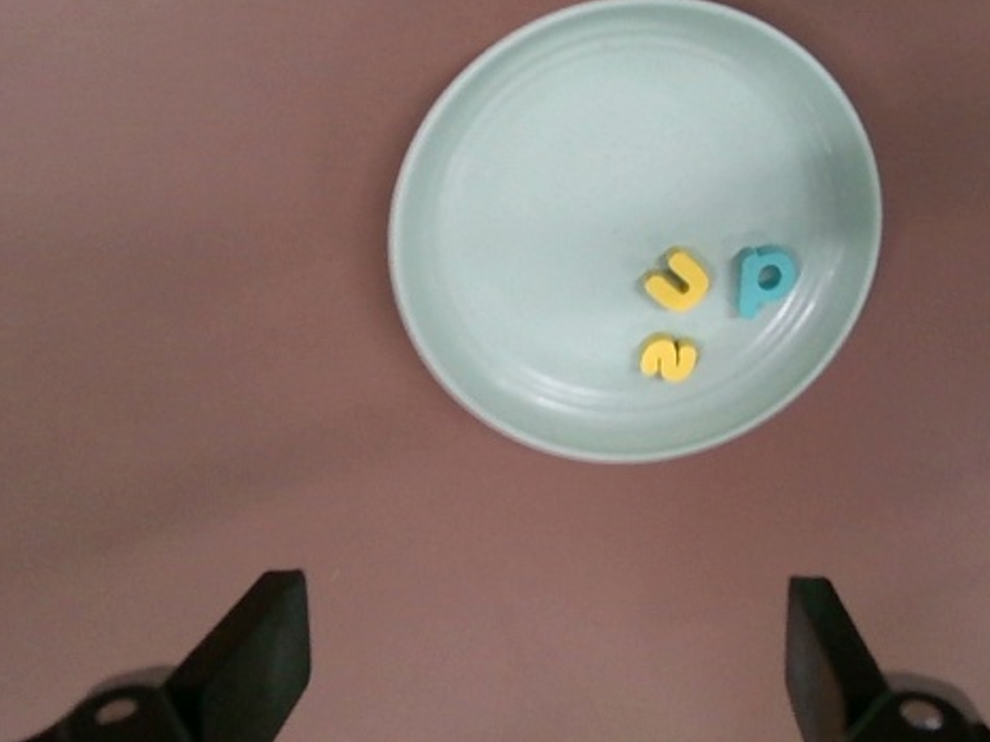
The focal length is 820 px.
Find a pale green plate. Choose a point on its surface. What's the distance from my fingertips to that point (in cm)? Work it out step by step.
Where the fingertips would meet: at (555, 594), depth ≈ 16.4 cm
Pale green plate: at (634, 128), depth ≈ 32.9 cm
Forward = object depth − fingertip depth = 32.9 − 16.4 = 16.5 cm
Right of the fingertips ≈ 2.1 cm
Down from the fingertips ≈ -12.7 cm
Total distance = √(forward² + right² + down²) = √(16.5² + 2.1² + (-12.7)²) = 20.9 cm
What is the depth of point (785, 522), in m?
0.43
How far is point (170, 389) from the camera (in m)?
0.35
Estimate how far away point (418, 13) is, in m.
0.30
